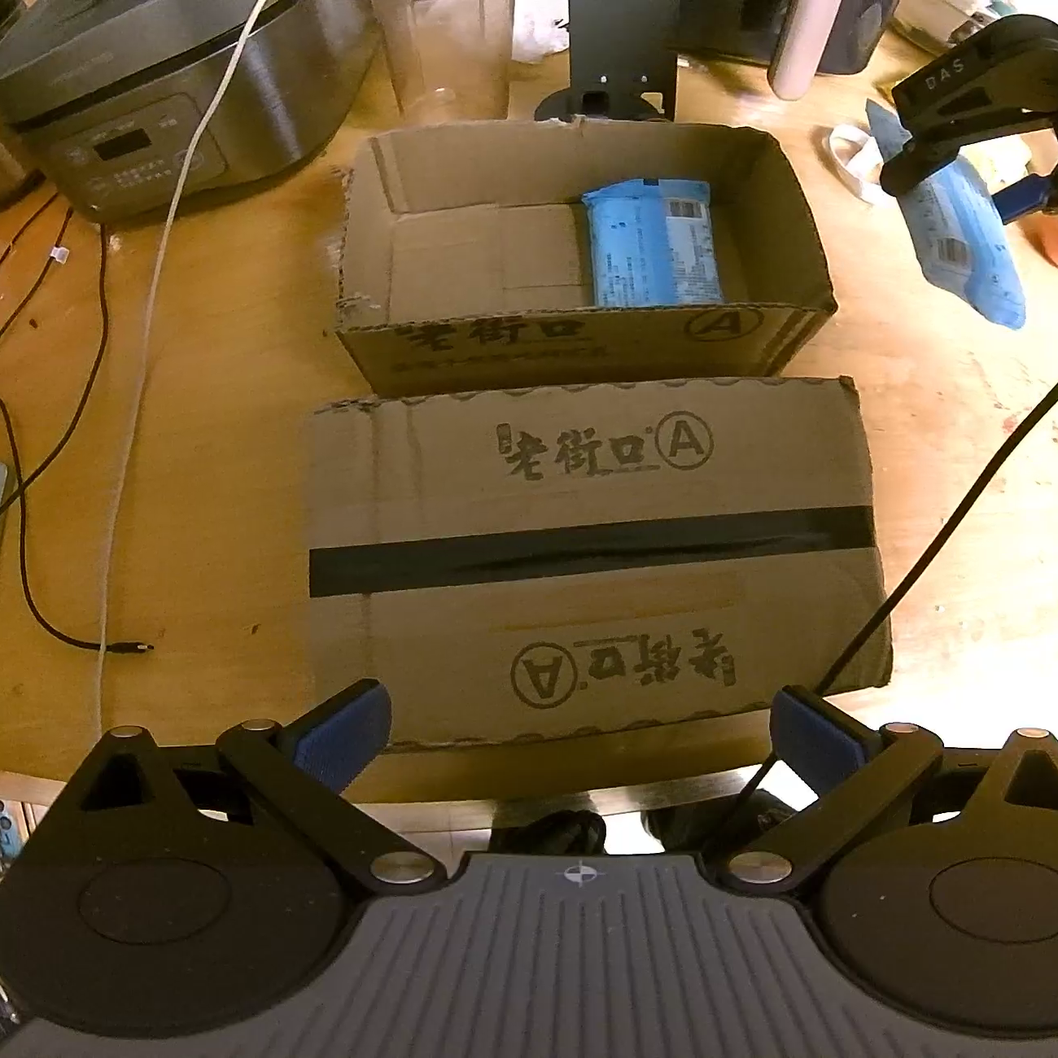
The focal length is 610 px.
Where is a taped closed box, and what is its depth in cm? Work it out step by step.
Pixel: (583, 535)
Edges: (582, 385), (604, 730)
Apparent span = sqrt((604 - 582)^2 + (730 - 385)^2) = 346 px
Actual span ≈ 13.1 cm
Depth = focal length * actual span / apparent span = 610 * 13.1 / 346 = 23.1 cm
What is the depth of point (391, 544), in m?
0.216
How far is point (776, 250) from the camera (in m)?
0.300
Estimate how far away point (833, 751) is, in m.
0.102
